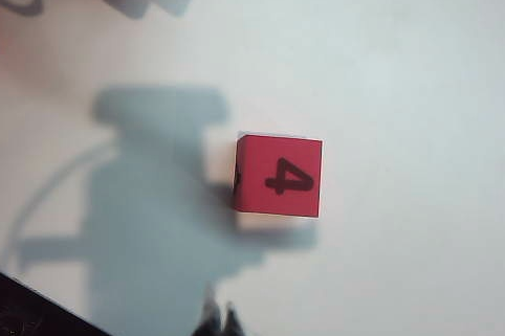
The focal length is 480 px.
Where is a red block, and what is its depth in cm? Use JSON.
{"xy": [277, 170], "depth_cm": 30.3}
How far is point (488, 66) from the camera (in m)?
0.395
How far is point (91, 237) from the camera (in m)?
0.326
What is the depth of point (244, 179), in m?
0.298
